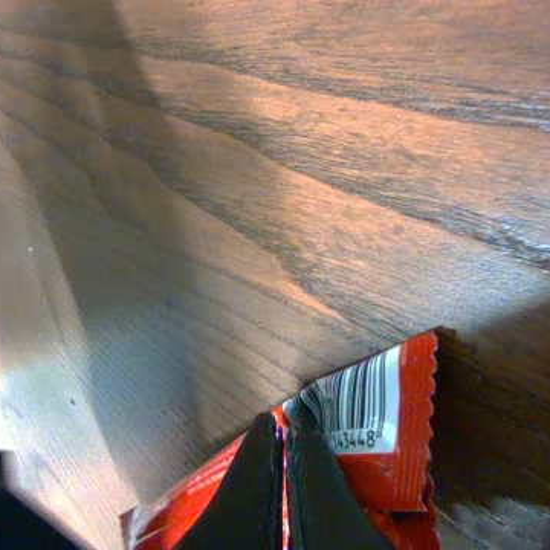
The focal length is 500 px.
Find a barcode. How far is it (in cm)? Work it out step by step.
Position in the image: (349, 399)
Edges: (347, 369), (382, 450)
Size in the image = sqrt((382 - 347)**2 + (450 - 369)**2) = 88 px
Actual size ~ 1.4 cm
Distance = focal length * actual size / size in the image = 500 * 1.4 / 88 = 8.0 cm
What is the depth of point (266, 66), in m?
0.085
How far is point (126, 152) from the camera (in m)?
0.133
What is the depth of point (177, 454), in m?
0.149
